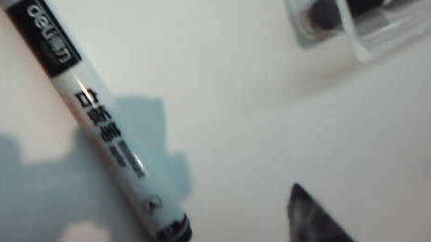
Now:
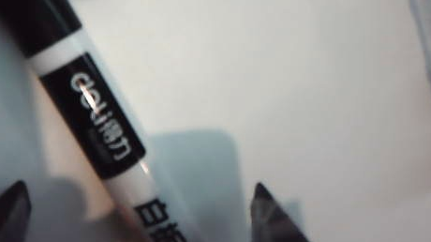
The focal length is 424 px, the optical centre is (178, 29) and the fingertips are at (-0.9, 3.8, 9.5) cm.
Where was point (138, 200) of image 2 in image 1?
[77, 89]
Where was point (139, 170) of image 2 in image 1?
[76, 70]
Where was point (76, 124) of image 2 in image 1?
[31, 39]
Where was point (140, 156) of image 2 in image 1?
[76, 61]
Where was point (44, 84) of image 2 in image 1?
[8, 14]
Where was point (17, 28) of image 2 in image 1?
out of view
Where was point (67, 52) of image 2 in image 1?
out of view
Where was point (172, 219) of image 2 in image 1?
[101, 103]
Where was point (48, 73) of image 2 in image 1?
[10, 7]
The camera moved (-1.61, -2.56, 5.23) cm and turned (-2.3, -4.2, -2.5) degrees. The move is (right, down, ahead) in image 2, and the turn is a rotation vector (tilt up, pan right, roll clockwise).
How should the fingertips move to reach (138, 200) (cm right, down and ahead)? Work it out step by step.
Match in image 1: (77, 89)
Lens distortion: small
Without the rotation = (77, 89) rotated by (2.3, 4.2, 2.5) degrees = (108, 67)
Disparity in y = 67 − 200 = -133 px
Pixels from centre = 67 − 29 = 38 px
Depth = (focal length × move down − pixels from centre × move ahead) ÷ disparity = (424 × (-2.56) − 38 × 5.23) ÷ (-133) = (-1085.44 − 198.74) ÷ (-133) = -1284.18 ÷ (-133) = 9.7 cm
Right of the camera = (x − centre x) × depth ÷ focal length = (138 − 178) × 9.7 ÷ 424 = -0.9 cm
Down from the camera = (y − centre y) × depth ÷ focal length = (200 − 29) × 9.7 ÷ 424 = 3.9 cm
From the fingertips = (right, down, depth) − fingertips = (-0.9, 3.9, 9.7) − (-0.9, 3.8, 9.5) = (0.0, 0.1, 0.2) cm
Between the fingers? yes
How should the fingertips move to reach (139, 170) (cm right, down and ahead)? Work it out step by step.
Match in image 1: (76, 70)
Lens distortion: small
Without the rotation = (76, 70) rotated by (2.3, 4.2, 2.5) degrees = (107, 49)
Disparity in y = 49 − 170 = -121 px
Pixels from centre = 49 − 29 = 20 px
Depth = (focal length × move down − pixels from centre × move ahead) ÷ disparity = (424 × (-2.56) − 20 × 5.23) ÷ (-121) = (-1085.44 − 104.6) ÷ (-121) = -1190.04 ÷ (-121) = 9.8 cm
Right of the camera = (x − centre x) × depth ÷ focal length = (139 − 178) × 9.8 ÷ 424 = -0.9 cm
Down from the camera = (y − centre y) × depth ÷ focal length = (170 − 29) × 9.8 ÷ 424 = 3.3 cm
From the fingertips = (right, down, depth) − fingertips = (-0.9, 3.3, 9.8) − (-0.9, 3.8, 9.5) = (0.0, -0.5, 0.3) cm
Between the fingers? maybe
